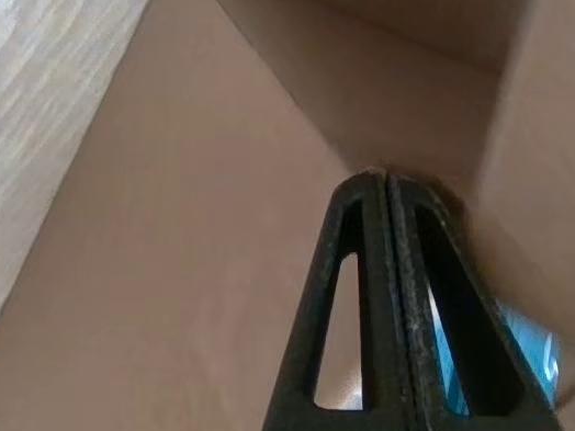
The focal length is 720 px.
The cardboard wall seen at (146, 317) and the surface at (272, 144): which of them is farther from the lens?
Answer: The cardboard wall seen at (146, 317).
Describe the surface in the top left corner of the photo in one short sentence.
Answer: It is a pale, light-coloured surface with a streaky, wood-like grain.
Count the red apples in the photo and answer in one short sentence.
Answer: There are no red apples in view.
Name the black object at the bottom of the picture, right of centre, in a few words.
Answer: the gripper's black fingers
